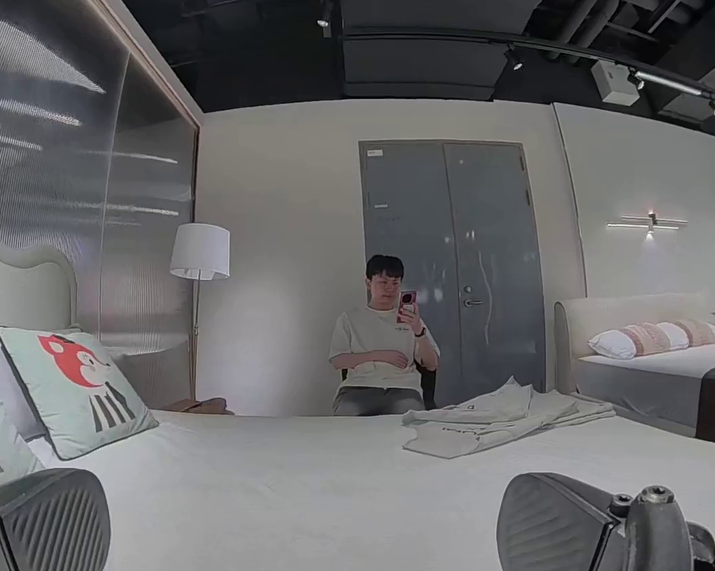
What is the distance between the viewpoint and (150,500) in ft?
1.747

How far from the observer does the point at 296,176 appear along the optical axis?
116.30 inches

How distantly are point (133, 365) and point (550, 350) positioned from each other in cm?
299.6

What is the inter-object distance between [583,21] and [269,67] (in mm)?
3046

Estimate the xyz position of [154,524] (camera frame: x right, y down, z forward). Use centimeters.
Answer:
(-29.7, 36.7, 45.1)

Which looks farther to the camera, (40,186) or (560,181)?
(560,181)

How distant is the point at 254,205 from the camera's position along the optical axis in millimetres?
2905

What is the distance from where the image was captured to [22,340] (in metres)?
0.732

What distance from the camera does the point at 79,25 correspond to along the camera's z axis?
1283 mm

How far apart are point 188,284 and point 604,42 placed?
4.738 meters

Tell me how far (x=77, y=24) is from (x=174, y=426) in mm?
1959

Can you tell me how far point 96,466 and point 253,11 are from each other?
3.720 m

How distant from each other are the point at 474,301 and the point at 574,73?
2717 mm

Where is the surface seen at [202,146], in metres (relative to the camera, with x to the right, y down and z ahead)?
(-1.292, -1.204, 2.959)

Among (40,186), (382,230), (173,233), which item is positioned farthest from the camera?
(382,230)

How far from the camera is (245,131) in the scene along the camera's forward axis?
2.994 m

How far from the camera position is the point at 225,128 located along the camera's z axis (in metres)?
2.993

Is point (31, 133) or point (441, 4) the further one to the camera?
point (441, 4)

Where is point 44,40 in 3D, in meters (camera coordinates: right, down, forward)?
(-1.320, -1.108, 1.057)

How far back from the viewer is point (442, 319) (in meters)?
2.870

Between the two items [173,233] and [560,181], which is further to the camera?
[560,181]

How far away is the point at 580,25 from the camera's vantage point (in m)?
2.782

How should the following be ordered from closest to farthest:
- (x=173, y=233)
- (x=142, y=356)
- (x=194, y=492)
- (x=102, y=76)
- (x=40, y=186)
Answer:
(x=194, y=492) < (x=40, y=186) < (x=102, y=76) < (x=142, y=356) < (x=173, y=233)
